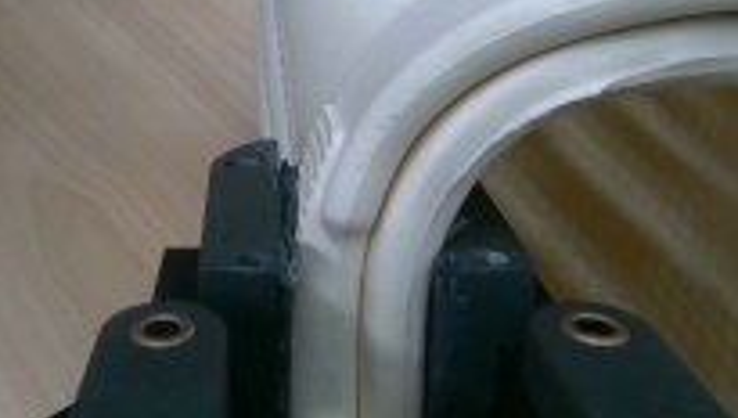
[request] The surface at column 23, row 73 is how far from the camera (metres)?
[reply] 0.251 metres
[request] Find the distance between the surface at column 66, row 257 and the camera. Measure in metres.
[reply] 0.217 metres
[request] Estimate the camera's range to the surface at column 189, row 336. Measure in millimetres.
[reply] 70 millimetres
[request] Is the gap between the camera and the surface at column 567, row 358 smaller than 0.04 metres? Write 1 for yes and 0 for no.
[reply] 0
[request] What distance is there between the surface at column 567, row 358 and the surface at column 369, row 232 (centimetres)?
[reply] 2.1 centimetres
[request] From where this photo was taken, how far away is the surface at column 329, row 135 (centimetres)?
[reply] 8.0 centimetres
